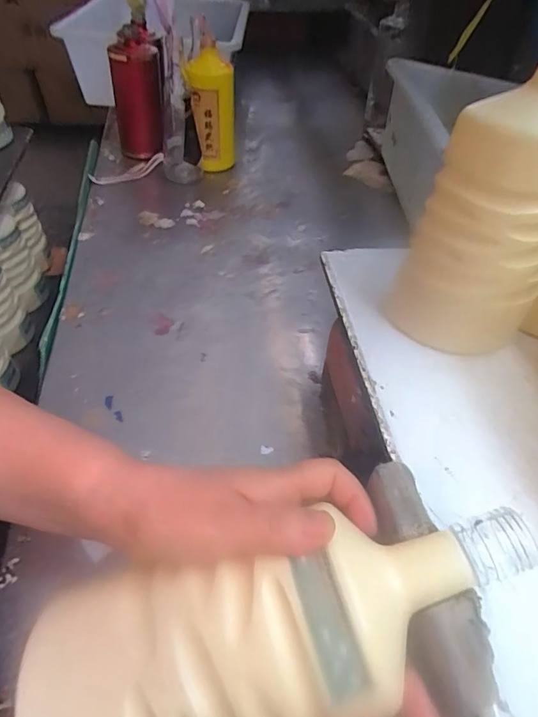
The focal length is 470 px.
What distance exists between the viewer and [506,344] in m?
0.397

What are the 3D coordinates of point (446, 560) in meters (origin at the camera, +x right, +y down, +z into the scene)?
(0.086, 0.098, 0.228)

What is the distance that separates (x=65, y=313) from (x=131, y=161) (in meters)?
0.407

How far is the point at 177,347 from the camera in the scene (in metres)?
0.549

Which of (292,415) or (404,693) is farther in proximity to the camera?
(292,415)

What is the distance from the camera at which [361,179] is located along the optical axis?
86.5cm

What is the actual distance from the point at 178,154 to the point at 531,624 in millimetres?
769

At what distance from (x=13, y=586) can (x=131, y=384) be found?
208mm

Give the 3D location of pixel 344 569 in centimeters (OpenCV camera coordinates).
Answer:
(3.5, 10.0, 22.2)

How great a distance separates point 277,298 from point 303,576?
45.0 cm

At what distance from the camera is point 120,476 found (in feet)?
0.843

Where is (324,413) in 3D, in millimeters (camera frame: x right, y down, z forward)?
(59, 57, 495)

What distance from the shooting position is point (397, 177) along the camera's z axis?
2.612 ft

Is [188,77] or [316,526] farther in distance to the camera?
[188,77]

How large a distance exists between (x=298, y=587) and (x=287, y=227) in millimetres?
609

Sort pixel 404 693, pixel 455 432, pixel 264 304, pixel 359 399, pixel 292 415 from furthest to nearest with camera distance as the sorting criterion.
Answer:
pixel 264 304
pixel 292 415
pixel 359 399
pixel 455 432
pixel 404 693

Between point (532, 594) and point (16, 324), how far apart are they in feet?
2.686

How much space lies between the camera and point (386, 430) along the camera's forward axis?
1.095 feet

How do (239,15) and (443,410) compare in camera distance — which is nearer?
(443,410)

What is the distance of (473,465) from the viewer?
0.317 metres

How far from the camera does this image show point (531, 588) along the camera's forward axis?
26.2 cm

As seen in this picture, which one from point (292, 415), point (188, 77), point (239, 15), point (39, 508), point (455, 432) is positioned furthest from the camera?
point (239, 15)

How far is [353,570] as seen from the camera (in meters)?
0.224
